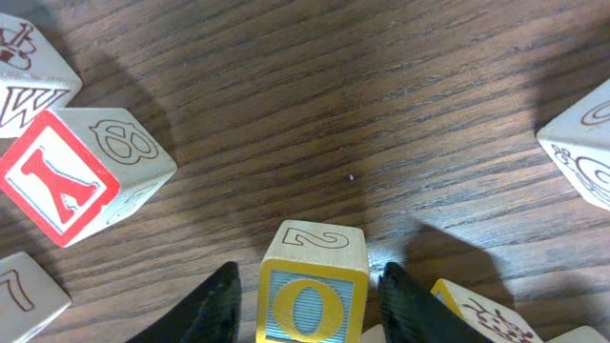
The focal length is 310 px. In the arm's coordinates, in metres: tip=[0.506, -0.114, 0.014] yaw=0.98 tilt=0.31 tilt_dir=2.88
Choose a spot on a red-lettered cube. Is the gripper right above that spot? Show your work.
Red-lettered cube: at (57, 176)
Where the gripper would land: (304, 281)
Gap right in the picture ≈ -0.068 m
Gap up in the picture ≈ 0.033 m
Picture right, in the arm's axes = (cos(yaw), sin(yaw)) = (cos(0.98), sin(0.98)) = (0.557, 0.830)
Picture up, in the arm's axes = (-sin(yaw), cos(yaw)) = (-0.830, 0.557)
Move = gap right * picture right + gap up * picture up = -0.068 * (0.557, 0.830) + 0.033 * (-0.830, 0.557) = (-0.065, -0.038) m
Goal = tip + move = (0.506, -0.114) + (-0.065, -0.038) = (0.441, -0.152) m
Distance to move = sqrt((-0.065)^2 + (-0.038)^2) = 0.075 m
Lined up (within 0.02 m)? 0.075 >= 0.02, so no
